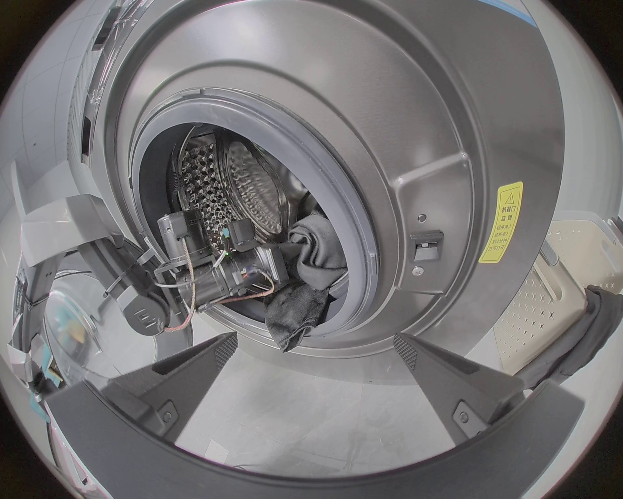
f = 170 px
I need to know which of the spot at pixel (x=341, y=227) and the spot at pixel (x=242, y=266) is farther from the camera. the spot at pixel (x=242, y=266)
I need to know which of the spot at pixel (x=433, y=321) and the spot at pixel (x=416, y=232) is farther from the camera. the spot at pixel (x=433, y=321)
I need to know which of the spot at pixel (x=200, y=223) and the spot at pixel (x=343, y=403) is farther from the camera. the spot at pixel (x=343, y=403)
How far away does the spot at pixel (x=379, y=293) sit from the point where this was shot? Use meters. about 0.137 m
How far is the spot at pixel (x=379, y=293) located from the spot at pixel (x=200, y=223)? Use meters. about 0.216 m
